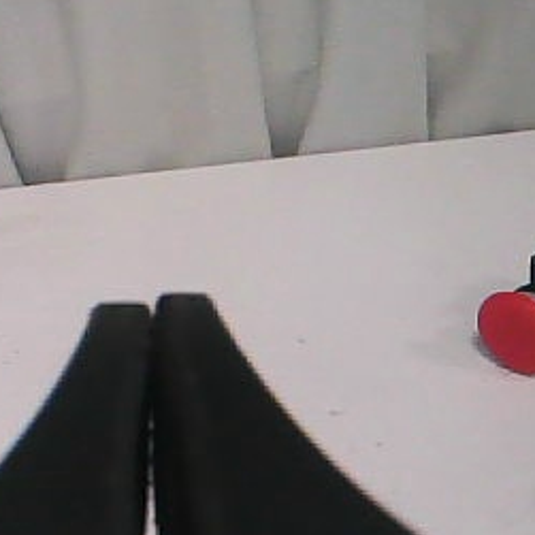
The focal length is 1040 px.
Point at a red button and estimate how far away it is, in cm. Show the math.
Position in the image: (521, 325)
Edges: (521, 293), (521, 371)
Span in the image = 371 - 293 = 78 px
Real span ≈ 3.8 cm
Depth = focal length × real span / span in the image = 1040 × 3.8 / 78 = 50.7 cm
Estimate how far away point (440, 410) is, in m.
0.472
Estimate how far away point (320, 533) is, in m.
0.074
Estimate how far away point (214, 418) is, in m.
0.094
